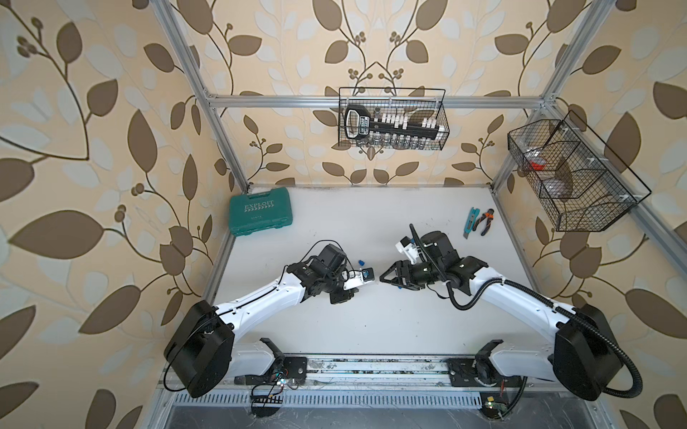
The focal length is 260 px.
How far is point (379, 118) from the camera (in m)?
0.83
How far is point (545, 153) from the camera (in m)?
0.90
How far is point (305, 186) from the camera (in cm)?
124.1
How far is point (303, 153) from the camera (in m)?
1.13
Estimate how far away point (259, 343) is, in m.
0.65
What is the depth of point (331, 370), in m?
0.77
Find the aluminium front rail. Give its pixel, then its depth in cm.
(330, 372), 76.6 cm
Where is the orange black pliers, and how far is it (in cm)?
(488, 216), 109.9 cm
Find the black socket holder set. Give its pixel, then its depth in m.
(358, 121), 0.851 m
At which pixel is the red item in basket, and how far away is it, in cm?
(536, 163), 82.1 cm
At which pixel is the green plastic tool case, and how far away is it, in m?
(252, 211), 1.074 m
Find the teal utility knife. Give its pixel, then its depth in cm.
(470, 221), 109.3 cm
